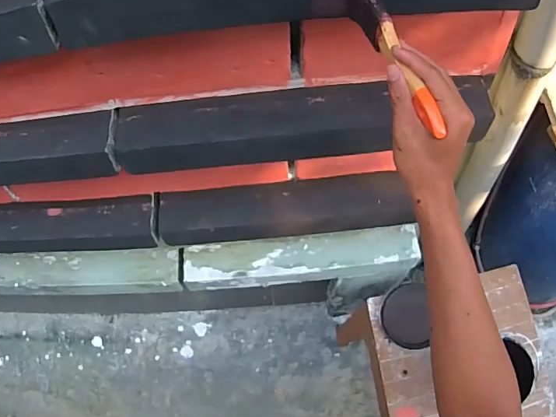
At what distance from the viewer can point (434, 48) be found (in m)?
0.658

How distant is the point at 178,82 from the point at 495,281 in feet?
3.237

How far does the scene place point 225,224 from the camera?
96.2 cm

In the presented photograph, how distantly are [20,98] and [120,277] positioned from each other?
2.019 ft

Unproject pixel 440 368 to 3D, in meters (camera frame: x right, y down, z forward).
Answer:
(0.160, 0.160, 0.434)

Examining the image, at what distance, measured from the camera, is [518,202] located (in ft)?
3.982

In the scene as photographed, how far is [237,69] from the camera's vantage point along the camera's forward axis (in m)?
0.676

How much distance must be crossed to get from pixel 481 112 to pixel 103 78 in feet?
1.966

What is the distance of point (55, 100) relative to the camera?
680 millimetres

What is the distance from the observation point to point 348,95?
720mm

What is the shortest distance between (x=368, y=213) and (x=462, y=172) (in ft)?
1.023

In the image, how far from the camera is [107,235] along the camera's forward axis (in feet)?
2.984

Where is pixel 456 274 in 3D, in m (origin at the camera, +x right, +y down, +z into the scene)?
(0.169, 0.065, 0.429)

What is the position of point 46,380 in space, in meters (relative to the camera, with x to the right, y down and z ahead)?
(-0.801, 0.633, 1.477)

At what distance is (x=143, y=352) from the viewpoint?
154.8cm

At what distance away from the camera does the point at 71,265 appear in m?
1.172
